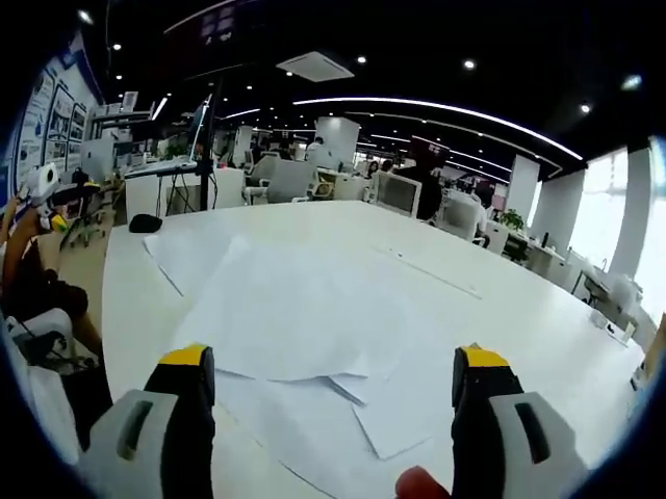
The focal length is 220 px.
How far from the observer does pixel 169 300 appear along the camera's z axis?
22.6 centimetres

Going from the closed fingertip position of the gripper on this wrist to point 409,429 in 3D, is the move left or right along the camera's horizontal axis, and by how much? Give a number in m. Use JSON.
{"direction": "right", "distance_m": 0.057}

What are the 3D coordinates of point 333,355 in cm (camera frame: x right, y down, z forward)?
(0.0, 11.0, 21.6)

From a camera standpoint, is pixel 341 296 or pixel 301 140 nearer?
pixel 341 296

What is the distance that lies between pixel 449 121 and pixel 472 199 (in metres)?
3.231

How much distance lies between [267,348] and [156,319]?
0.482ft

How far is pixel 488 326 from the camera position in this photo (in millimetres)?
298

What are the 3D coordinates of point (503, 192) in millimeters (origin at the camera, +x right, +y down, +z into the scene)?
(4072, -1428, 3955)

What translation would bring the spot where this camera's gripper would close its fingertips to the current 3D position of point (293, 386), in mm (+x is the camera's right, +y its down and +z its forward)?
(-48, 69, 46)

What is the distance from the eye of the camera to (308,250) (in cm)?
46.1

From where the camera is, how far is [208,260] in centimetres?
34.1

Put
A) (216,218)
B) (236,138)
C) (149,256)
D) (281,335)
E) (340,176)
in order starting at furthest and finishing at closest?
(236,138)
(340,176)
(216,218)
(149,256)
(281,335)

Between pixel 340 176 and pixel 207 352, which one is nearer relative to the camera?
pixel 207 352

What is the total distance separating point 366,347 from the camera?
23.4 cm

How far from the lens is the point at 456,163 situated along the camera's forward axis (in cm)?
462.6

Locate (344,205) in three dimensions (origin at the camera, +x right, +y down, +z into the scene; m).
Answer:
(0.054, -0.220, 1.010)

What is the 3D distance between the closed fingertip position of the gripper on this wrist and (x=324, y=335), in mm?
125

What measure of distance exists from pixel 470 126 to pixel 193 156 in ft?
17.517

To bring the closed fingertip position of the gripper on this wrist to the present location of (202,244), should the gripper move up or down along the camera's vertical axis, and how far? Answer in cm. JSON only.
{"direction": "up", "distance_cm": 7.0}

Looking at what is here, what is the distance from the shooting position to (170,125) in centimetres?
374.4

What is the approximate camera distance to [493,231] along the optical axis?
238.7cm

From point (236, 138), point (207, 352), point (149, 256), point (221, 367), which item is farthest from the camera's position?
point (236, 138)

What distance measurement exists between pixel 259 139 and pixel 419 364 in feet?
17.930

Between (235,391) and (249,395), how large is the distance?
13 mm

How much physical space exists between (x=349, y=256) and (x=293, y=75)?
4.515 meters

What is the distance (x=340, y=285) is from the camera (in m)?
0.355

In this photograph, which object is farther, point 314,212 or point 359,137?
point 359,137
